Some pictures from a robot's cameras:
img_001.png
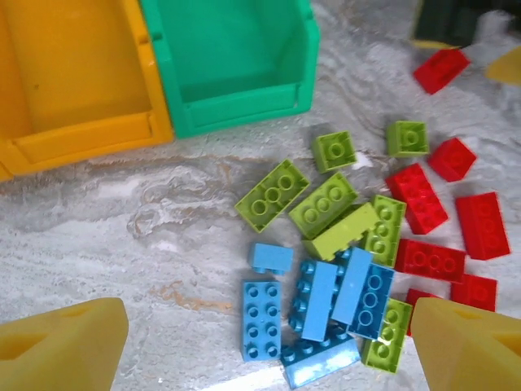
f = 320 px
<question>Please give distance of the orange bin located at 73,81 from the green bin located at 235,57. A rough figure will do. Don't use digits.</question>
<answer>Fourteen centimetres.</answer>
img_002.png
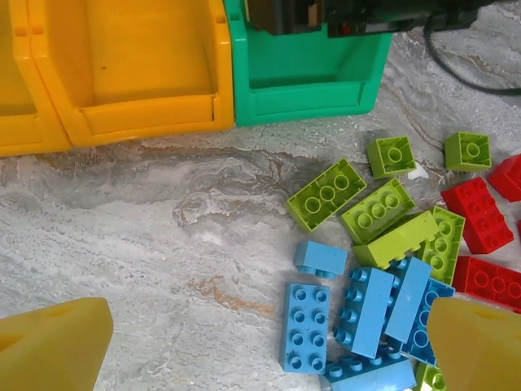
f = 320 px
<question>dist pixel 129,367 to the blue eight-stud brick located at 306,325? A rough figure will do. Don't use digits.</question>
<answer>Thirteen centimetres.</answer>
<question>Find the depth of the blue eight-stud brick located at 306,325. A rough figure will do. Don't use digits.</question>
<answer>Twenty-four centimetres.</answer>
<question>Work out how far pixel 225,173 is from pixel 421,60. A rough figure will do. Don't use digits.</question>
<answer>Twenty-four centimetres.</answer>
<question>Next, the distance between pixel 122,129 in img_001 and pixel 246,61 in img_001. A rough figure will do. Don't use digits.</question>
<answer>Fourteen centimetres.</answer>
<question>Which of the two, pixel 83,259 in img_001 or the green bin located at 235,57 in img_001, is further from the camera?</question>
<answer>The green bin located at 235,57 in img_001.</answer>
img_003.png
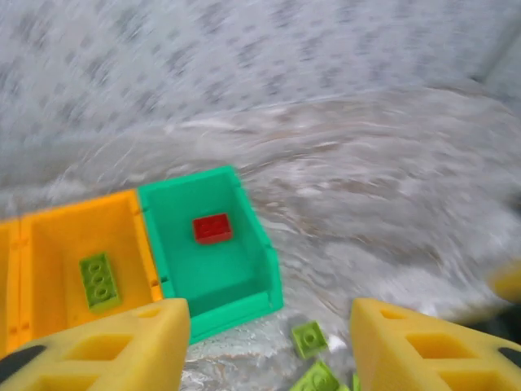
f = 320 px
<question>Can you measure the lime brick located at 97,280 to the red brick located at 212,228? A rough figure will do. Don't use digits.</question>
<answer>Fifteen centimetres.</answer>
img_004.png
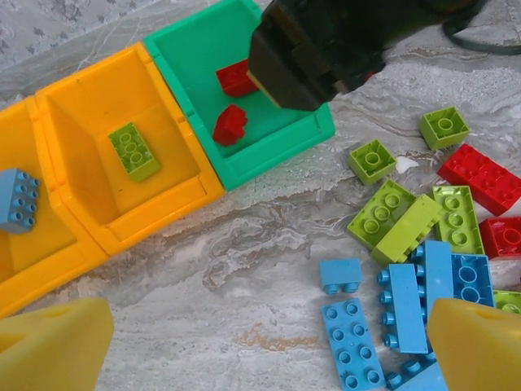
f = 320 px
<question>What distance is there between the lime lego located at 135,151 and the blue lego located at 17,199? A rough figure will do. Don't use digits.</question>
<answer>Thirteen centimetres.</answer>
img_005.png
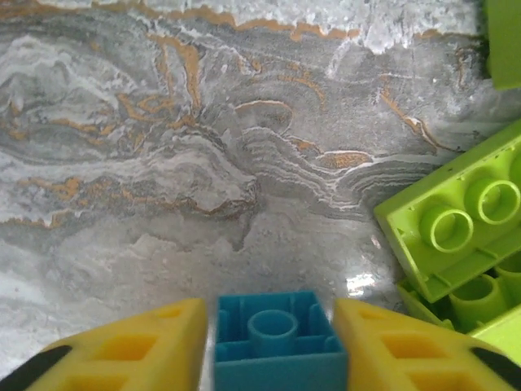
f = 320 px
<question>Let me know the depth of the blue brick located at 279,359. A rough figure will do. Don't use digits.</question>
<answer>Seven centimetres.</answer>
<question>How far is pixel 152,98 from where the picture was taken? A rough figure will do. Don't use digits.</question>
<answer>Nine centimetres.</answer>
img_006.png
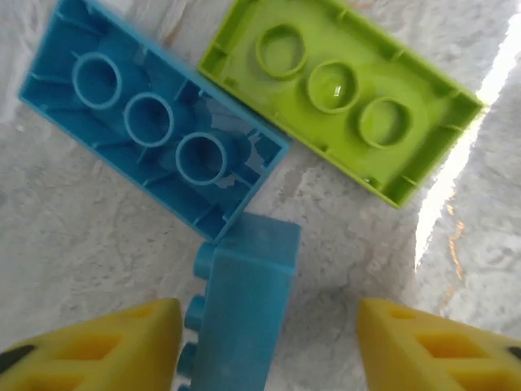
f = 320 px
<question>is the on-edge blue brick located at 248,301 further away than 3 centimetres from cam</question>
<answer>Yes.</answer>
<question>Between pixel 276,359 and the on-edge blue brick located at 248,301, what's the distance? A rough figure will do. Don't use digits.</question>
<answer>Five centimetres.</answer>
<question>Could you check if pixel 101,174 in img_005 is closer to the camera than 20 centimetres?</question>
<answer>Yes.</answer>
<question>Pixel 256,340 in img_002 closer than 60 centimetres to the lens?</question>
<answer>Yes.</answer>
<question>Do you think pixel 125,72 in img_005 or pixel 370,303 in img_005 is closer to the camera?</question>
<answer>Pixel 125,72 in img_005.</answer>
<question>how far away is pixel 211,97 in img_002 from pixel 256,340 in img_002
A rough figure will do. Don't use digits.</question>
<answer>Nineteen centimetres.</answer>
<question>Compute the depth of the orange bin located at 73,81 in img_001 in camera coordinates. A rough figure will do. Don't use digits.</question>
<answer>Twenty-seven centimetres.</answer>
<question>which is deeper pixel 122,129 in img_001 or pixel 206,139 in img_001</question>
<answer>Pixel 206,139 in img_001.</answer>
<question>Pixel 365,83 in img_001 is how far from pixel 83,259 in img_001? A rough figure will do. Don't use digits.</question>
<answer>Thirty-one centimetres.</answer>
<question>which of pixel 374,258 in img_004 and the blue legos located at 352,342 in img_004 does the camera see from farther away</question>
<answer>Pixel 374,258 in img_004.</answer>
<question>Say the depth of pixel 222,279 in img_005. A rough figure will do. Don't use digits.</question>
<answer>Ten centimetres.</answer>
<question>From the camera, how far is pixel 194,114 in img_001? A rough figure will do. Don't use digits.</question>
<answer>Twenty-five centimetres.</answer>
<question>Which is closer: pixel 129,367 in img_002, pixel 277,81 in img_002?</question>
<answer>Pixel 129,367 in img_002.</answer>
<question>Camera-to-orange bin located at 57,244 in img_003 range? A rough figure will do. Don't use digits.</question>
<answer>Thirty-eight centimetres.</answer>
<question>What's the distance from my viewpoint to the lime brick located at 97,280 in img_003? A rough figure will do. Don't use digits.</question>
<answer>Thirty-seven centimetres.</answer>
